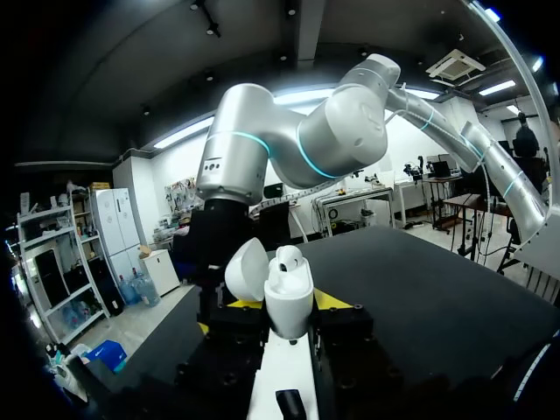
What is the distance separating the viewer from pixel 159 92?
1.935 metres

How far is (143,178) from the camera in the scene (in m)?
2.769

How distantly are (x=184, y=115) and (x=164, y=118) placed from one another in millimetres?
488

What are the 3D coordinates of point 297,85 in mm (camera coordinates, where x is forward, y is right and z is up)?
(2402, 81, 2180)

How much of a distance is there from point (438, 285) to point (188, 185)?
366.8cm

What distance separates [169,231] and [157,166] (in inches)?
61.17

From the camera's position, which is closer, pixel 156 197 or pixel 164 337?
pixel 164 337

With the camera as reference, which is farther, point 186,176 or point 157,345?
point 186,176

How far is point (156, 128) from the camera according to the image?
245.7 cm

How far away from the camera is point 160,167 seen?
10.050 feet

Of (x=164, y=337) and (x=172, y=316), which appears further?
(x=172, y=316)

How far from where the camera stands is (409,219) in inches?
118.15

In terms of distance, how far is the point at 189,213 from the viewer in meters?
3.098

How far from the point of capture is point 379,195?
220.1 centimetres

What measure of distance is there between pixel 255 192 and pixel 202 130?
3599 millimetres

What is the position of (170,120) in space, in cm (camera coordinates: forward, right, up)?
(243.8, -222.8, 181.7)

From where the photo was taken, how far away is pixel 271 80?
2360mm
